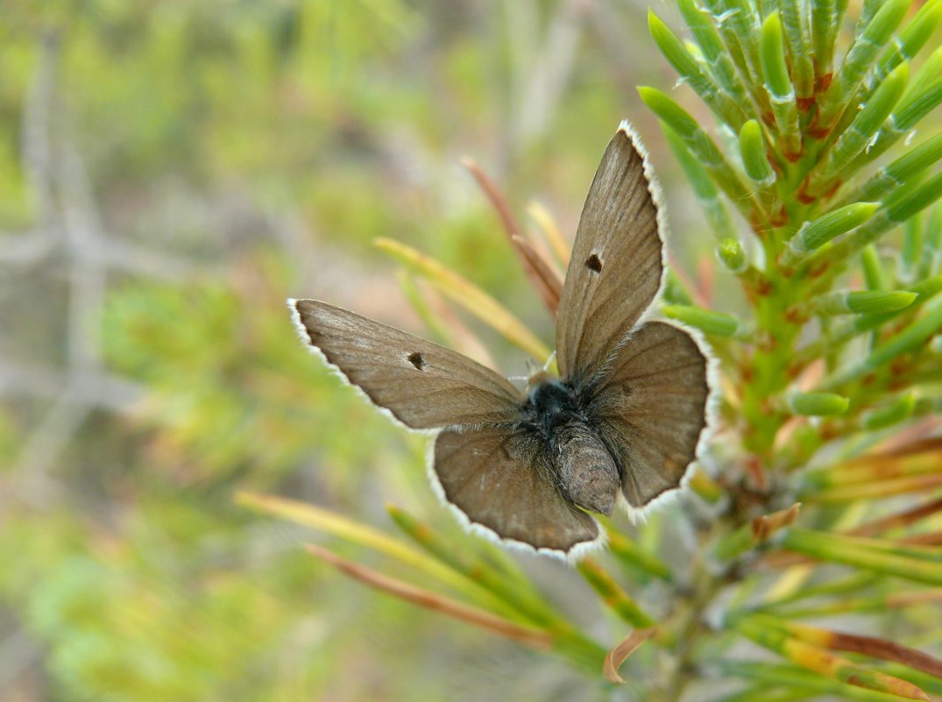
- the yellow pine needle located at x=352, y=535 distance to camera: 6.2 centimetres
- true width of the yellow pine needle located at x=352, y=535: 0.1 centimetres
